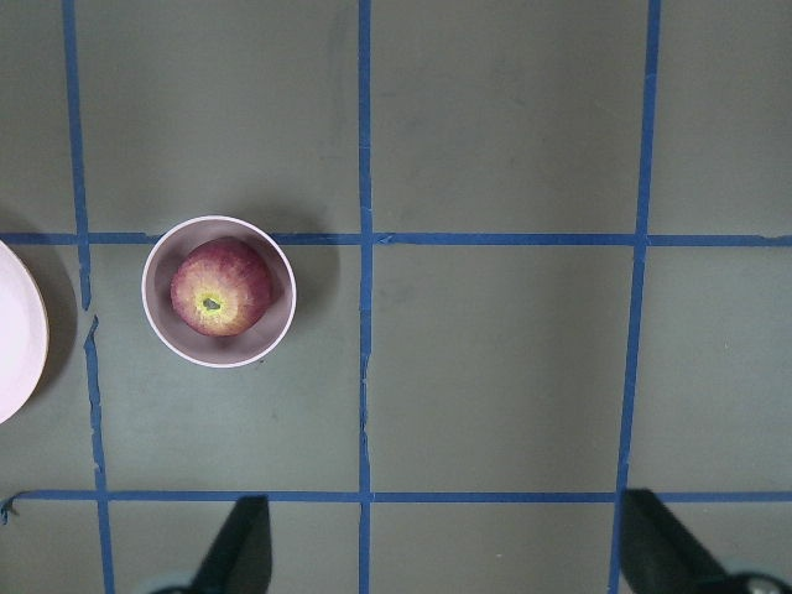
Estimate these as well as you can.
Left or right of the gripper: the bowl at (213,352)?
Left.
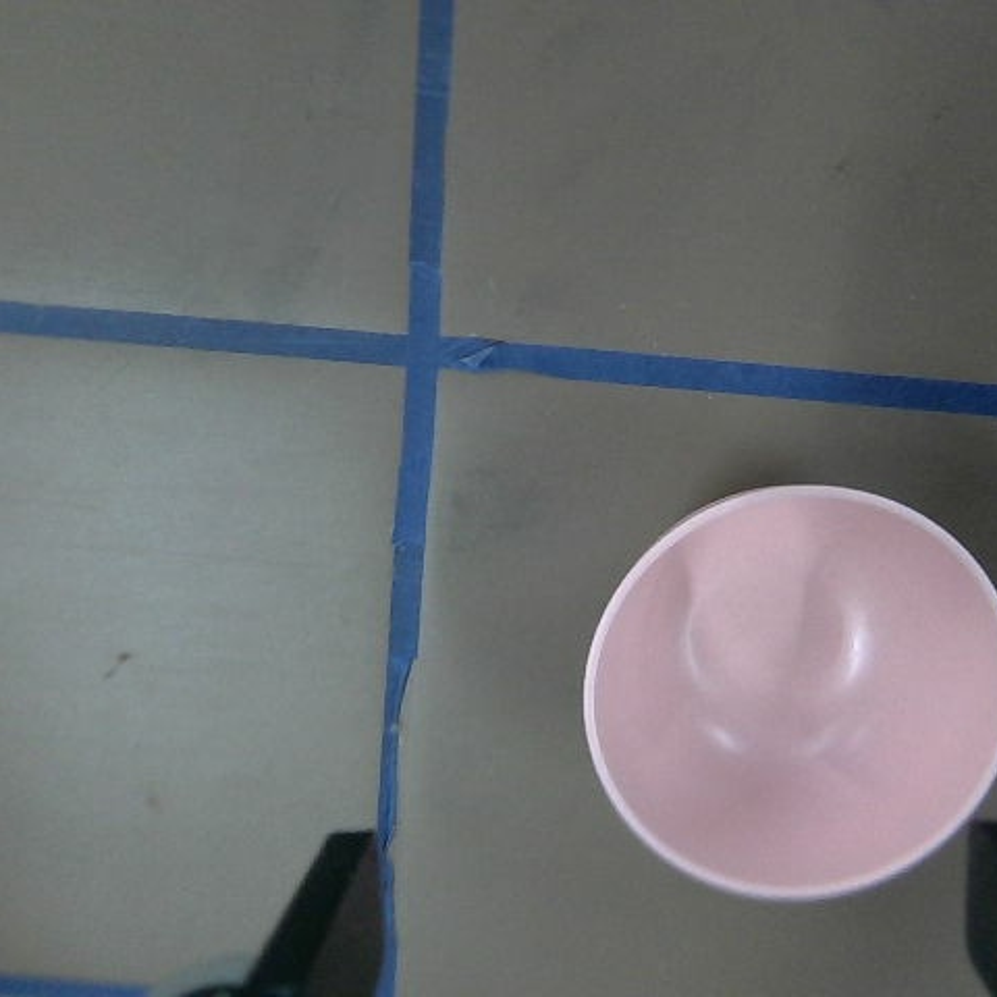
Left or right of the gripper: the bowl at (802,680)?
Right.
